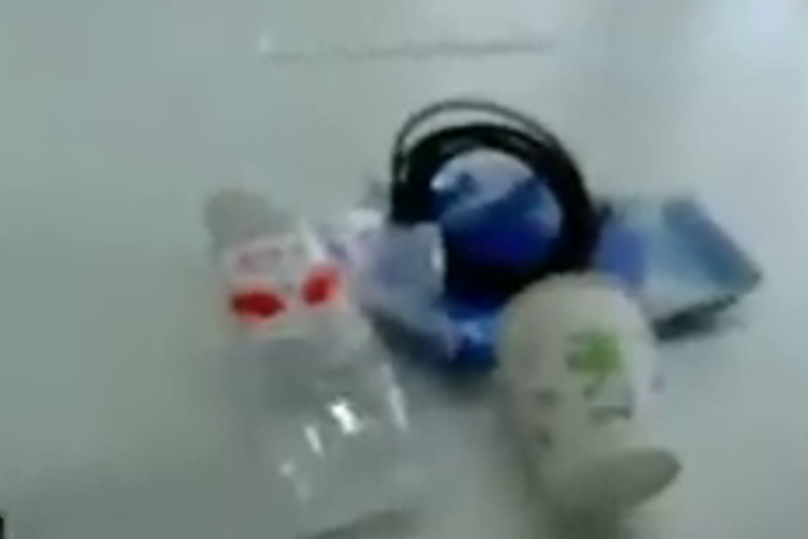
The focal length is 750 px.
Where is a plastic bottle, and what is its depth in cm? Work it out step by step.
Pixel: (309, 372)
Edges: (240, 378), (374, 338)
Size in pixels = sqrt((374 - 240)^2 + (378 - 338)^2) = 140 px
Physical size: about 5.4 cm
Distance from the camera = focal length * physical size / size in pixels = 750 * 5.4 / 140 = 28.9 cm
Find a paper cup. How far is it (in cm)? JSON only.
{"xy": [582, 393], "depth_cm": 26.4}
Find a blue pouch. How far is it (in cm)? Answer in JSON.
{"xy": [669, 264], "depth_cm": 42.1}
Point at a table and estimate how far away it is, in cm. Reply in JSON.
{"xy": [57, 82], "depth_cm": 51.4}
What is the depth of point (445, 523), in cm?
26.8
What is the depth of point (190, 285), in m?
0.36
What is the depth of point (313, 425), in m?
0.27
